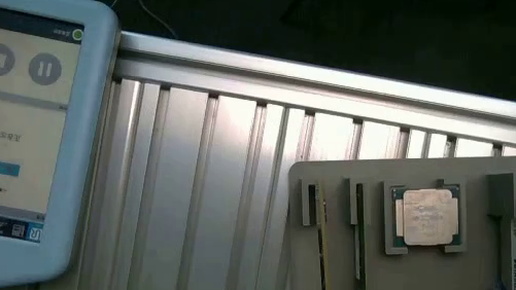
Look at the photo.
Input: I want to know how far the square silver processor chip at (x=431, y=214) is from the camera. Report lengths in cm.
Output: 31.4cm.
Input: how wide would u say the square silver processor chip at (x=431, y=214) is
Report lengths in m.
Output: Around 0.043m, I'd say.
